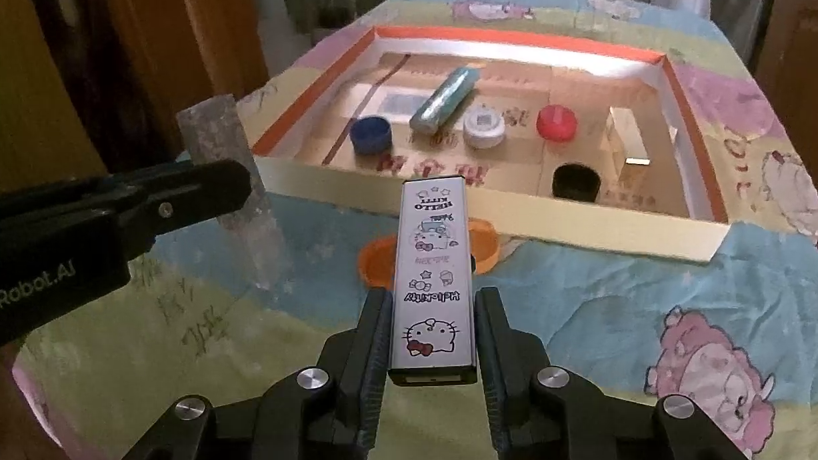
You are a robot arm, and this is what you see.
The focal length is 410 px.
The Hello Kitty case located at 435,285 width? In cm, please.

2.3 centimetres

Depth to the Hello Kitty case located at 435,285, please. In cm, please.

12.3 centimetres

